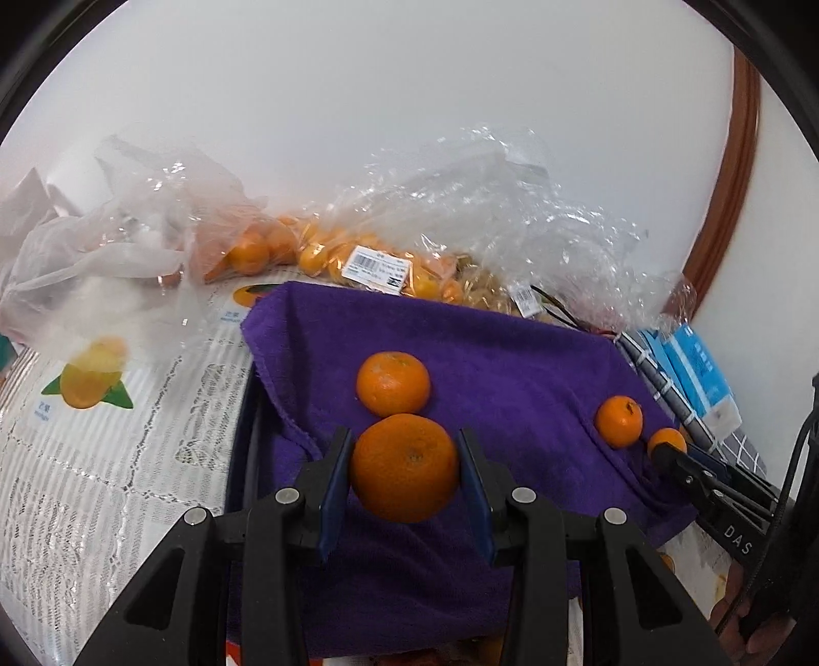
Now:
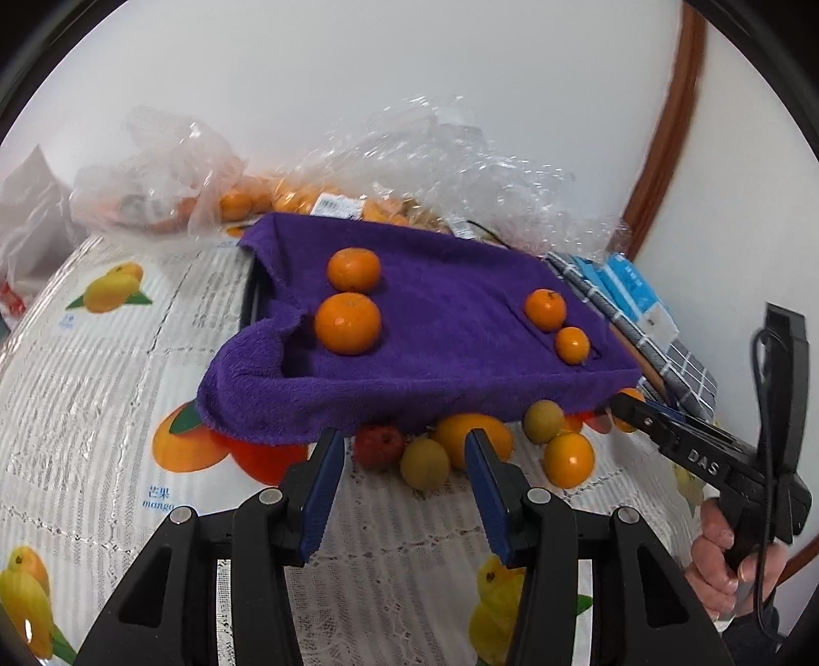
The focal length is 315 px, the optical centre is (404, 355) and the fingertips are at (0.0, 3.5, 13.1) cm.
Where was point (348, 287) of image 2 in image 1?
[385, 413]
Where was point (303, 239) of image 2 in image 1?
[328, 323]
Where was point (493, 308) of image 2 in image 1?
[561, 423]
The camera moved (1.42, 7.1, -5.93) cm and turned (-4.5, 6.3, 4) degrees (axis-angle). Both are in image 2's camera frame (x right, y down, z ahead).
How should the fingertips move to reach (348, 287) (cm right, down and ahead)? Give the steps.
Same point in image 1: (385, 413)
Lens distortion: small
Corrected for the turn = (385, 413) rotated by (4.5, -6.3, -4) degrees = (354, 391)
Disparity in y = 391 − 287 = 104 px
Pixels from centre = 391 − 355 = 36 px
Depth = (focal length × move down − pixels from centre × move ahead) / disparity = (315 × 7.1 − 36 × (-5.93)) / 104 = (2236.5 − (-213.48)) / 104 = 2449.98 / 104 = 23.6 cm
Right of the camera = (x − centre x) × depth / focal length = (348 − 404) × 23.6 / 315 = -4.2 cm
Down from the camera = (y − centre y) × depth / focal length = (287 − 355) × 23.6 / 315 = -5.1 cm
From the fingertips = (right, down, depth) − fingertips = (-4.2, -5.1, 23.6) − (0.0, 3.5, 13.1) = (-4.2, -8.6, 10.5) cm
Between the fingers? no
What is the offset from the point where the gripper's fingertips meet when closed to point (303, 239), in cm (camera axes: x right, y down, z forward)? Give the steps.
Same point in image 1: (328, 323)
Lens distortion: too large to triangulate
Estimated depth ≈ 26.0 cm
Right of the camera ≈ -9.1 cm
Down from the camera ≈ -10.4 cm
From the fingertips = (right, down, depth) − fingertips = (-9.1, -10.4, 26.0) − (0.0, 3.5, 13.1) = (-9.1, -13.9, 12.9) cm
Between the fingers? no
